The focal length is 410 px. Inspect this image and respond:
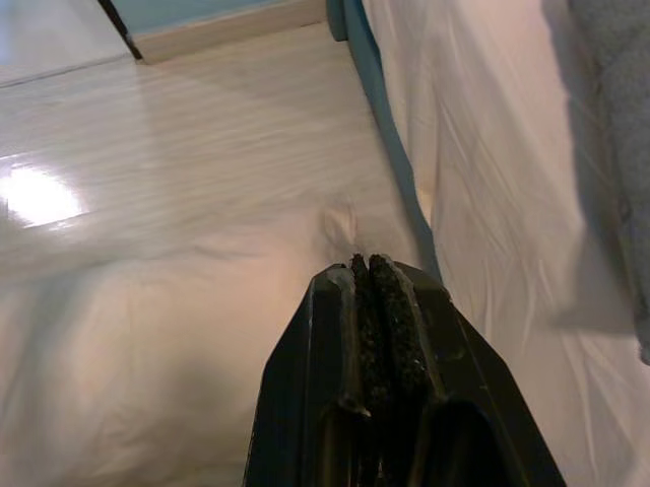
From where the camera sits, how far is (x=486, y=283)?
40.6 centimetres

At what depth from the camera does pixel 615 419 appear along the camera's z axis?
268 mm

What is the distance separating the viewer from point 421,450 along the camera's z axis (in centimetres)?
6.3

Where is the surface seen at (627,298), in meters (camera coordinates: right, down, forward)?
(0.182, 0.036, 0.249)

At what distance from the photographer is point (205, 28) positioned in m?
0.958

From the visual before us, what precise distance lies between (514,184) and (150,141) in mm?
827

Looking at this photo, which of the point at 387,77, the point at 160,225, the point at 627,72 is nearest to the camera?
the point at 627,72

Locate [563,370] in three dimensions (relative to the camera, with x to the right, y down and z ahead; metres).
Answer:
(0.177, 0.099, 0.308)

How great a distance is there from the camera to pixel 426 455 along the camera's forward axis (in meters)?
0.063

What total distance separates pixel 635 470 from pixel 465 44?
34.4 cm

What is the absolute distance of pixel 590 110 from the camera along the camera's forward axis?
282 mm

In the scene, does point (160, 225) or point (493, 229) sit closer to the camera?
point (493, 229)

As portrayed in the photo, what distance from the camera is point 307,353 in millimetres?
64

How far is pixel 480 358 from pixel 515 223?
0.979ft

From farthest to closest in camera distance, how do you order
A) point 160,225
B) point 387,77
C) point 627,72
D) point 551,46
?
1. point 160,225
2. point 387,77
3. point 551,46
4. point 627,72

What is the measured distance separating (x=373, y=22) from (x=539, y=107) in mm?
372

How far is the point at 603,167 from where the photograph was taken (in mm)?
265

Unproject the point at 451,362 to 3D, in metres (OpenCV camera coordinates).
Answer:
(0.019, 0.019, 0.063)

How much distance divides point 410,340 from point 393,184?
0.792 metres

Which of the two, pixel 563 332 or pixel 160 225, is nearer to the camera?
pixel 563 332

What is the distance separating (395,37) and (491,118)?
0.816ft

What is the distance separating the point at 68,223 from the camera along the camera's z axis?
0.880 metres

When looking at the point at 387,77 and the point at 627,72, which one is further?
the point at 387,77
